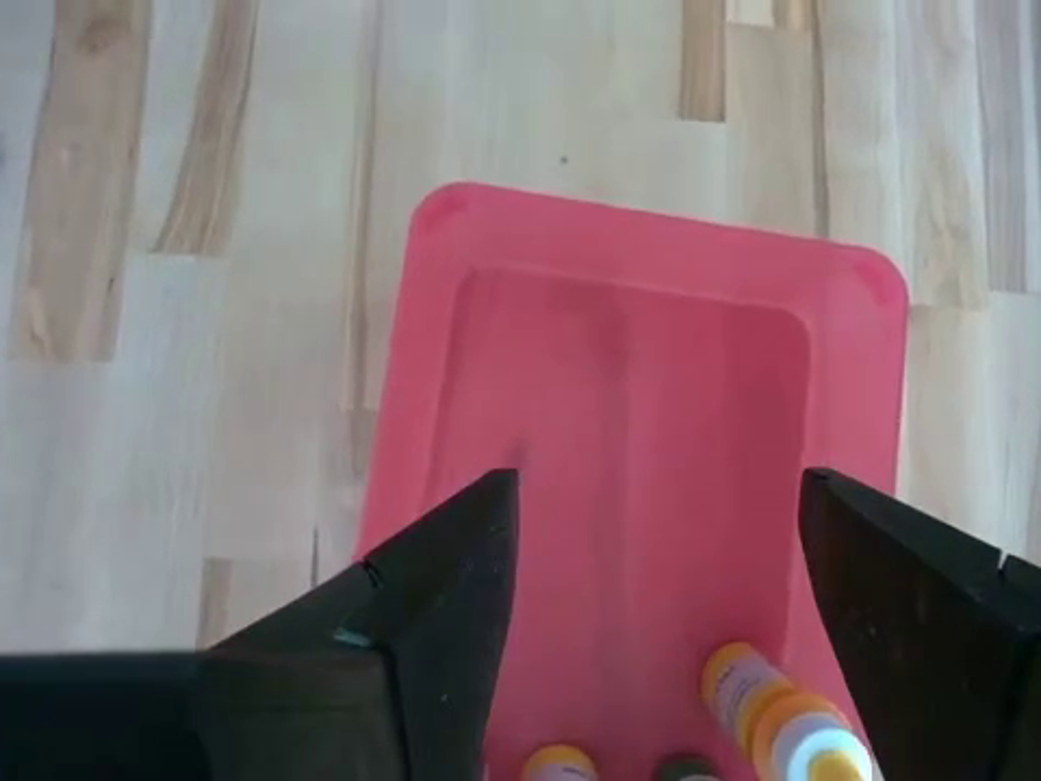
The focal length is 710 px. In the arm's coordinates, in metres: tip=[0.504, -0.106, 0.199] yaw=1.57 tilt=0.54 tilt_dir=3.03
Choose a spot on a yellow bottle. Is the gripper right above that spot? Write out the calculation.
Yellow bottle: pixel (801, 747)
Where the gripper would land: (601, 516)
Offset right in the picture ≈ 0.056 m
Offset up in the picture ≈ -0.069 m
Picture right, in the arm's axes = (cos(yaw), sin(yaw)) = (cos(1.57), sin(1.57)) = (0.001, 1.000)
Picture up, in the arm's axes = (-sin(yaw), cos(yaw)) = (-1.000, 0.001)
Move = offset right * picture right + offset up * picture up = 0.056 * (0.001, 1.000) + (-0.069) * (-1.000, 0.001) = (0.069, 0.056) m
Goal = tip + move = (0.504, -0.106) + (0.069, 0.056) = (0.573, -0.050) m
Distance to move = sqrt(0.069^2 + 0.056^2) = 0.089 m
Lined up (within 0.02 m)? 0.089 >= 0.02, so no
